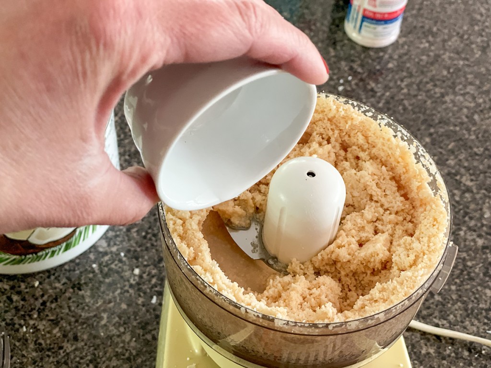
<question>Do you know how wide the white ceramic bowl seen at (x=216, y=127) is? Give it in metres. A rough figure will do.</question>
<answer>0.09</answer>
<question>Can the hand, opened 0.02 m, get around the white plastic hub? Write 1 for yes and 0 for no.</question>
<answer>0</answer>
